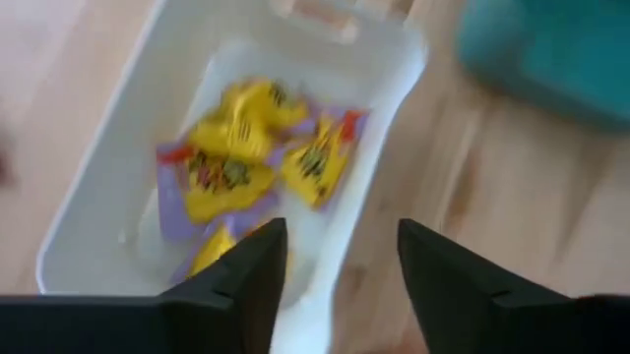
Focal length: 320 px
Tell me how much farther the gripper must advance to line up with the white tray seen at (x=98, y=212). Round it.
Estimated 5 cm.
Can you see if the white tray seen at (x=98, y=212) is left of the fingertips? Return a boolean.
true
